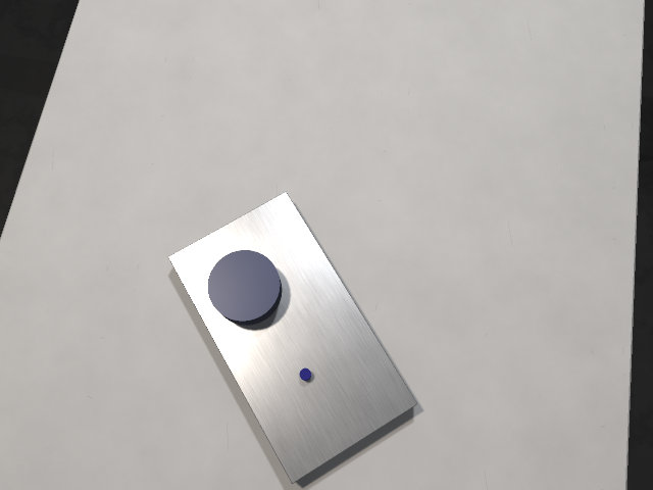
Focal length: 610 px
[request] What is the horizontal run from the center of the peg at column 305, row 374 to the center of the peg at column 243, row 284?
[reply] about 76mm
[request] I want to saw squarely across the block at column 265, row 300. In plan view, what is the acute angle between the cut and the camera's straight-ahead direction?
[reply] about 59°
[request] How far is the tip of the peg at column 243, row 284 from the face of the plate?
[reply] about 21mm
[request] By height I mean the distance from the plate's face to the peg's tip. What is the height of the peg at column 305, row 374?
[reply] about 7mm
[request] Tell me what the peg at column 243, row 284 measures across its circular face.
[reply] about 52mm
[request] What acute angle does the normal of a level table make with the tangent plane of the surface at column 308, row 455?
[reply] about 90°
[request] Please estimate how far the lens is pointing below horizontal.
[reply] about 74°
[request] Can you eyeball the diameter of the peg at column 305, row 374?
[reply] about 8mm
